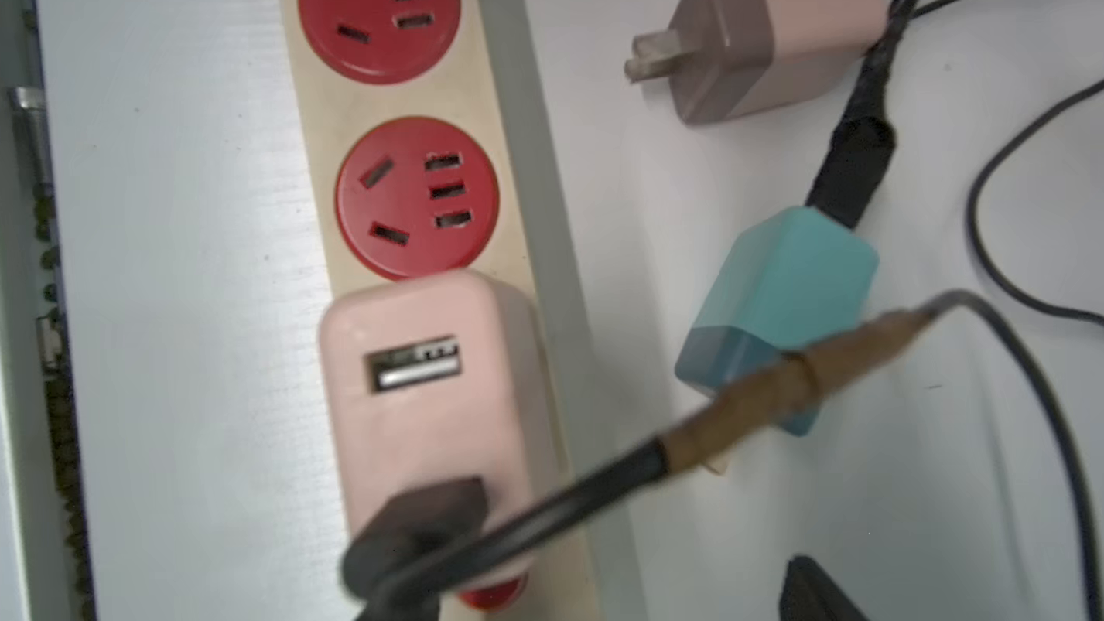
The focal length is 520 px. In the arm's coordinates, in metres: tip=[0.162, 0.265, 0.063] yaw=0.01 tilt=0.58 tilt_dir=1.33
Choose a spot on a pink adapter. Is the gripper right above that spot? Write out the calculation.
Pink adapter: pixel (432, 392)
Going straight down, the gripper lands at: (592, 528)
Offset right in the image: about -0.029 m
Offset up in the image: about 0.034 m
Image right, in the arm's axes = (cos(yaw), sin(yaw)) = (cos(0.01), sin(0.01)) = (1.000, 0.010)
Image up, in the arm's axes = (-sin(yaw), cos(yaw)) = (-0.010, 1.000)
Move = offset right * image right + offset up * image up = -0.029 * (1.000, 0.010) + 0.034 * (-0.010, 1.000) = (-0.029, 0.034) m
Goal = tip + move = (0.162, 0.265) + (-0.029, 0.034) = (0.133, 0.299) m
Length of the move = sqrt((-0.029)^2 + 0.034^2) = 0.045 m
Lined up (within 0.02 m)? 0.045 >= 0.02, so no
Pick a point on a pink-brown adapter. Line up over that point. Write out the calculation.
Pink-brown adapter: pixel (770, 32)
Going straight down, the gripper lands at: (592, 528)
Offset right in the image: about 0.040 m
Offset up in the image: about 0.110 m
Image right, in the arm's axes = (cos(yaw), sin(yaw)) = (cos(0.01), sin(0.01)) = (1.000, 0.010)
Image up, in the arm's axes = (-sin(yaw), cos(yaw)) = (-0.010, 1.000)
Move = offset right * image right + offset up * image up = 0.040 * (1.000, 0.010) + 0.110 * (-0.010, 1.000) = (0.039, 0.110) m
Goal = tip + move = (0.162, 0.265) + (0.039, 0.110) = (0.201, 0.375) m
Length of the move = sqrt(0.039^2 + 0.110^2) = 0.117 m
Already lined up (within 0.02 m)? 0.117 >= 0.02, so no
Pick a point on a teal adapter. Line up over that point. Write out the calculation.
Teal adapter: pixel (776, 302)
Going straight down, the gripper lands at: (592, 528)
Offset right in the image: about 0.040 m
Offset up in the image: about 0.050 m
Image right, in the arm's axes = (cos(yaw), sin(yaw)) = (cos(0.01), sin(0.01)) = (1.000, 0.010)
Image up, in the arm's axes = (-sin(yaw), cos(yaw)) = (-0.010, 1.000)
Move = offset right * image right + offset up * image up = 0.040 * (1.000, 0.010) + 0.050 * (-0.010, 1.000) = (0.040, 0.050) m
Goal = tip + move = (0.162, 0.265) + (0.040, 0.050) = (0.202, 0.315) m
Length of the move = sqrt(0.040^2 + 0.050^2) = 0.064 m
Already lined up (within 0.02 m)? 0.064 >= 0.02, so no
